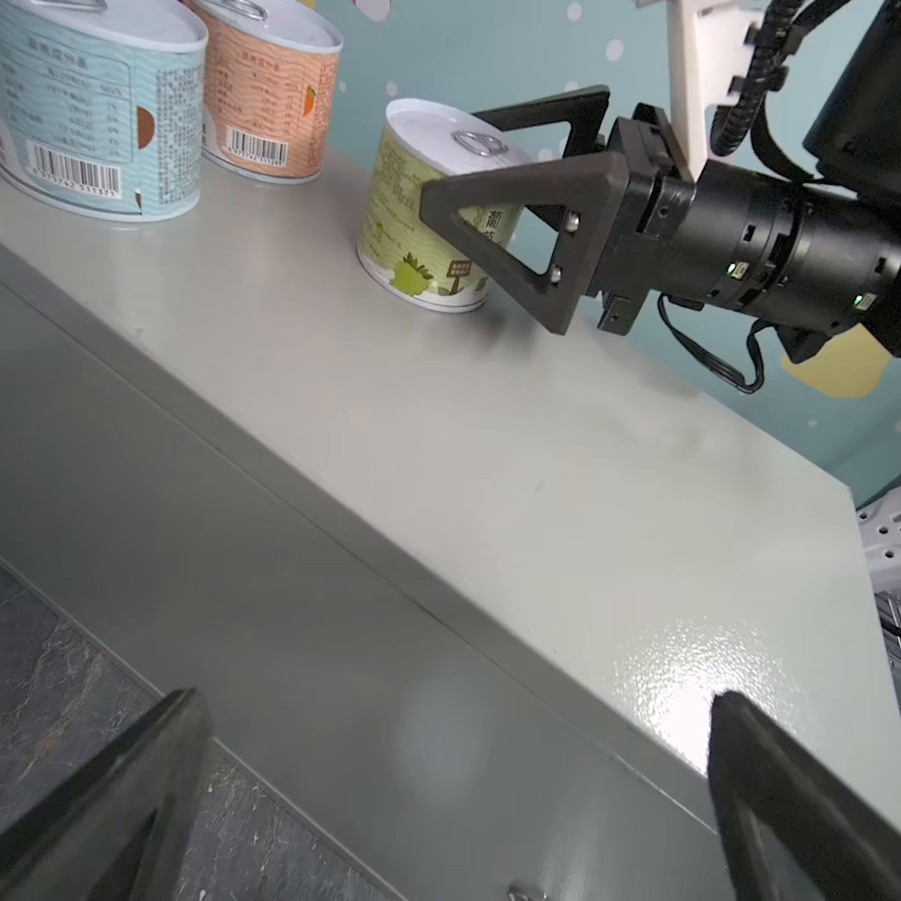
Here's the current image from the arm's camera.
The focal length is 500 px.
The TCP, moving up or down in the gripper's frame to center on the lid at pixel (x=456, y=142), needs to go 9.6cm up.
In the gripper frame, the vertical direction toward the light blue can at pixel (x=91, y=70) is up.
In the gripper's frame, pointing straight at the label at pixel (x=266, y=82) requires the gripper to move up.
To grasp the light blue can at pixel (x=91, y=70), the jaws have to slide left.
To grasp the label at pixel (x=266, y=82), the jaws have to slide left.
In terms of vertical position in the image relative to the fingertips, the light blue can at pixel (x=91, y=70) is further up.
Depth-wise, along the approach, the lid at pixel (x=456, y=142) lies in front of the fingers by 20.0cm.
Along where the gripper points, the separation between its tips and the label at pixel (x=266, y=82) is 22.4cm.
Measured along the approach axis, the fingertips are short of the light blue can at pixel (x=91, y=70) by 14.4cm.
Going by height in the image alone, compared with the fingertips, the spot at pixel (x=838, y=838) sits lower.
